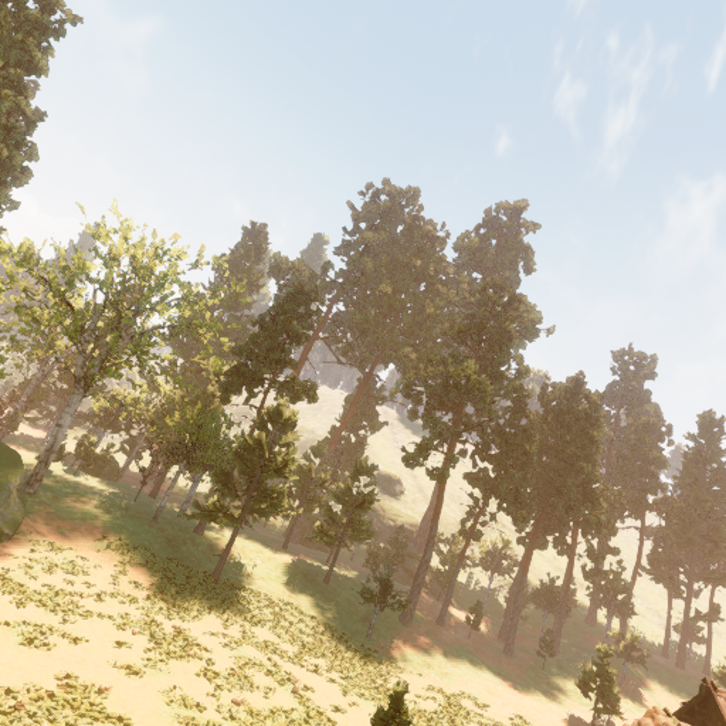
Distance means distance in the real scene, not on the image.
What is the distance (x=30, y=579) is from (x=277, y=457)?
15838 millimetres

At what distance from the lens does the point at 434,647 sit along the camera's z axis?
38.8 meters

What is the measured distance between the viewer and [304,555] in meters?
48.1

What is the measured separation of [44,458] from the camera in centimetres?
3500

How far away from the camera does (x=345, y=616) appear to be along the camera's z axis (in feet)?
123

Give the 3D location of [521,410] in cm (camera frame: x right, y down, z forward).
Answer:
(1733, 508, 4847)

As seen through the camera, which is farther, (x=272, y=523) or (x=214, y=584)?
(x=272, y=523)

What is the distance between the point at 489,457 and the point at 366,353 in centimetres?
2403

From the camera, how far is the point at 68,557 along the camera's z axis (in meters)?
29.8

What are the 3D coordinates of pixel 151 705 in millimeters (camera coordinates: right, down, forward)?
(-8217, 13377, 18628)

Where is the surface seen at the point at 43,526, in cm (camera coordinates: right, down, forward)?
(-2123, 1088, 3194)

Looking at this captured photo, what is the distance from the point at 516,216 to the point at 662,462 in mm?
43826

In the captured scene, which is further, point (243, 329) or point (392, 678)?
point (243, 329)

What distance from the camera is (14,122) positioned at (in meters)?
38.7

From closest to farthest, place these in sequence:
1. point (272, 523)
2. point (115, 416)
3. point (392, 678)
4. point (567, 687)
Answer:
1. point (392, 678)
2. point (567, 687)
3. point (115, 416)
4. point (272, 523)

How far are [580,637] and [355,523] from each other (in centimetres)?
3874

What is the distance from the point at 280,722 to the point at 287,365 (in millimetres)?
25308

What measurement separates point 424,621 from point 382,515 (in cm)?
2674

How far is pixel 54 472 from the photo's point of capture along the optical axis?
138ft

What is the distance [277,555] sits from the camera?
142ft

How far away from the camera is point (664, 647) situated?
57362mm

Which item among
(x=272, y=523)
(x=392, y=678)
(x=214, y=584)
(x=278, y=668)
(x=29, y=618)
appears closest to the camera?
(x=29, y=618)
